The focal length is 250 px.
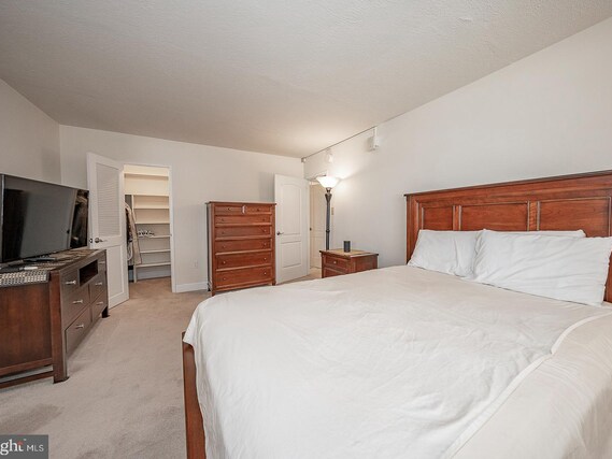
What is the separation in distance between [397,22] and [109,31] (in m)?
1.93

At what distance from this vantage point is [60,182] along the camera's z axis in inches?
141

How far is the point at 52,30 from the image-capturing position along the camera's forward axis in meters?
1.81

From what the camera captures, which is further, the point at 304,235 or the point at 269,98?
the point at 304,235

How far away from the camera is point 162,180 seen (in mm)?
5447

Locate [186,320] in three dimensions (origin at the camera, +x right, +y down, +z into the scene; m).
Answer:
(-1.41, 1.09, 3.10)

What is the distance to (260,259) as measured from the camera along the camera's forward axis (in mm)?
4308

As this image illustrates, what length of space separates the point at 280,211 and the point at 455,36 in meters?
3.53

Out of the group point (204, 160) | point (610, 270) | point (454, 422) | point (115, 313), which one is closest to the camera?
point (454, 422)

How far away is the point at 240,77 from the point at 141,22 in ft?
2.53

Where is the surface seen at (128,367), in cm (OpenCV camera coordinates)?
(-144, 113, 215)

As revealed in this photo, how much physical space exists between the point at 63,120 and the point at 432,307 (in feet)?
15.6

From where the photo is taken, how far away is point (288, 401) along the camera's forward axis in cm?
63

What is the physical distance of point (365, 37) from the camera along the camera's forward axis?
174 centimetres

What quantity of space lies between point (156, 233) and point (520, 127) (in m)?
6.04

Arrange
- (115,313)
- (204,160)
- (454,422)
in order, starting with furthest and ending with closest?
(204,160) → (115,313) → (454,422)

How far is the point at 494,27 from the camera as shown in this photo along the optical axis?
5.29 feet

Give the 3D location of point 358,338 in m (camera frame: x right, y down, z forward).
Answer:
(0.20, 0.41, 0.95)

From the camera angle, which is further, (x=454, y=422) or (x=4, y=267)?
(x=4, y=267)

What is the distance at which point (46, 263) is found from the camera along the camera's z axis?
2215 mm

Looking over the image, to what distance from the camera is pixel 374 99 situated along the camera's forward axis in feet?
8.62

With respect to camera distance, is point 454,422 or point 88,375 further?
point 88,375

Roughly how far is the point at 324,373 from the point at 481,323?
2.56 feet
